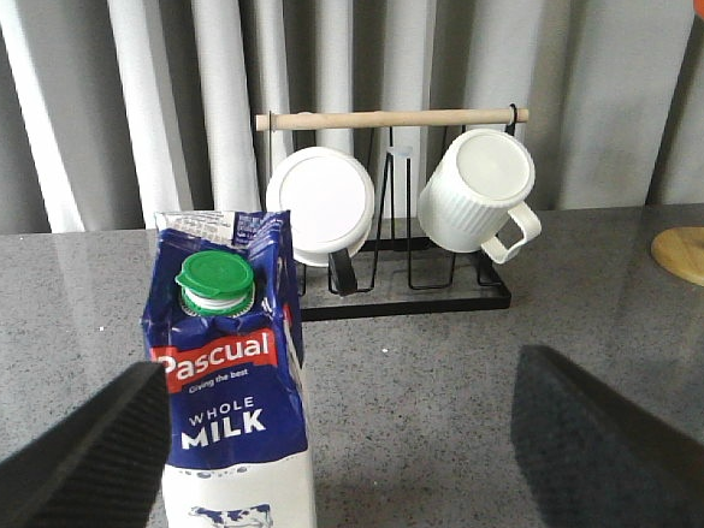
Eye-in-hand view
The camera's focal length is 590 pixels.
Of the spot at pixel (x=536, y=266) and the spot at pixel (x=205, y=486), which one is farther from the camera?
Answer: The spot at pixel (x=536, y=266)
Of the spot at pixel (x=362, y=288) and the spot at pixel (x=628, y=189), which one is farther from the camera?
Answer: The spot at pixel (x=628, y=189)
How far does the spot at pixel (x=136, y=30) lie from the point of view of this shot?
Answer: Approximately 59.9 centimeters
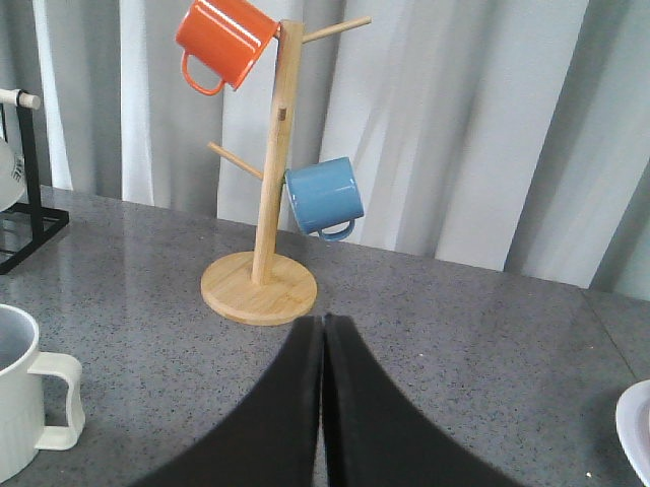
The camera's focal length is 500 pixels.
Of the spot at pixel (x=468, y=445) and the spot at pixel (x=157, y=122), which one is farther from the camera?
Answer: The spot at pixel (x=157, y=122)
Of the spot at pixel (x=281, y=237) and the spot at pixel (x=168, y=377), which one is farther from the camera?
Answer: The spot at pixel (x=281, y=237)
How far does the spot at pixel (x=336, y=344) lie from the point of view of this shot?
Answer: Approximately 9.7 centimeters
